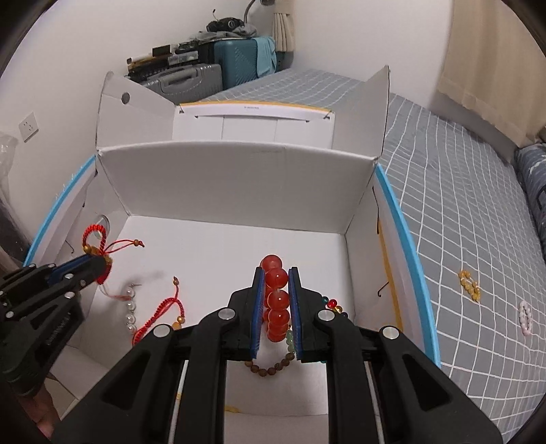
Measured from the camera, pixel (313, 238) is 26.5 centimeters away.
Given pixel (422, 166) and pixel (242, 157), the farther one from the lens is pixel (422, 166).
The range from the camera to pixel (190, 109) is 37.6 centimeters.
The offset in depth of pixel (413, 181) relative to pixel (240, 354) is 33.8 centimeters.
Relative to the camera, pixel (177, 133) sits at a depth of 38.7 centimeters.
